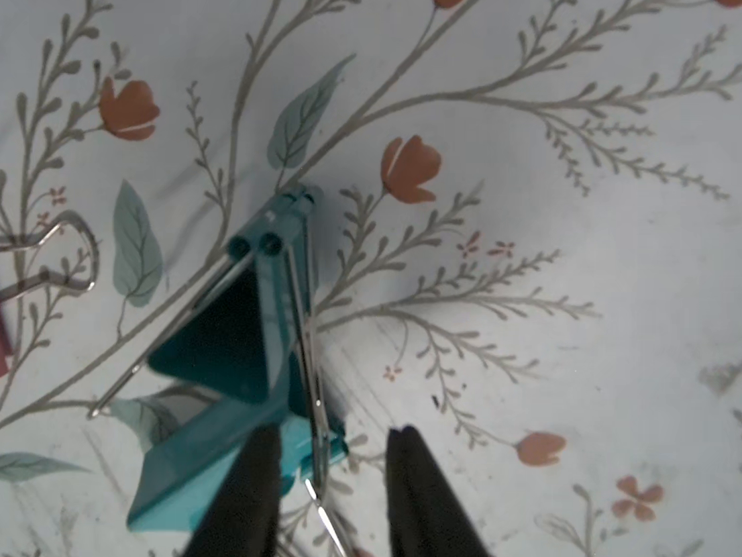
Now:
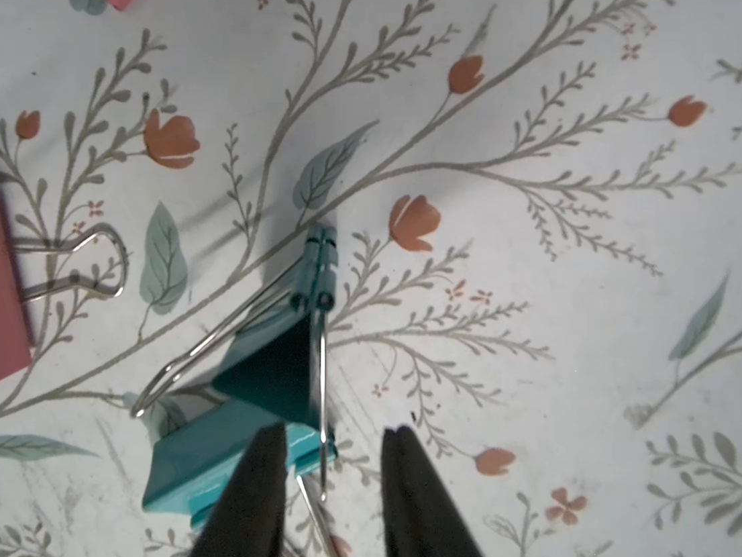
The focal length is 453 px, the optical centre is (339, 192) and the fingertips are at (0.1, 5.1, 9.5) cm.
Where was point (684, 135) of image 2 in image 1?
[737, 17]
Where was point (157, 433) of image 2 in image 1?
[149, 441]
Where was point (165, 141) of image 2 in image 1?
[122, 111]
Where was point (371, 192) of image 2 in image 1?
[356, 139]
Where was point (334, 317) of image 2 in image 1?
[329, 290]
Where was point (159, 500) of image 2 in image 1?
[143, 517]
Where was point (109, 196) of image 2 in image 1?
[70, 181]
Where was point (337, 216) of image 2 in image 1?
[320, 172]
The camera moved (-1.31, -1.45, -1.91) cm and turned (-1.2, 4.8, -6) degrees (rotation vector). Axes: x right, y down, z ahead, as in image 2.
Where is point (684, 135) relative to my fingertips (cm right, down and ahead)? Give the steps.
Match in image 1: (737, 17)
Lens distortion: small, but non-square pixels can throw off triangulation
Depth ≈ 12.6 cm
Right of the camera = (x - centre x) * depth / focal length = (684 - 339) * 12.6 / 453 = 9.6 cm
Down from the camera = (y - centre y) * depth / focal length = (135 - 192) * 12.6 / 453 = -1.6 cm
From the fingertips = (right, down, depth) - fingertips = (9.6, -1.6, 12.6) - (0.1, 5.1, 9.5) = (9.5, -6.7, 3.1) cm
Between the fingers? no
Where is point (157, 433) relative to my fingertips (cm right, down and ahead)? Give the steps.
Match in image 1: (149, 441)
Lens distortion: small
Without the rotation = (149, 441) rotated by (1.2, -4.8, 6) degrees = (79, 415)
Shift in x = 79 - 157 = -78 px
Pixels from centre = 79 - 339 = -260 px
Depth = (focal length * move right - pixels from centre * move ahead) / shift = (453 * (-1.31) - (-260) * (-1.91)) / (-78) = (-593.43 - 496.6) / (-78) = -1090.03 / (-78) = 14.0 cm
Right of the camera ≈ -5.6 cm
Down from the camera ≈ 7.0 cm
From the fingertips = (right, down, depth) - fingertips = (-5.6, 7.0, 14.0) - (0.1, 5.1, 9.5) = (-5.7, 1.9, 4.5) cm
Between the fingers? no
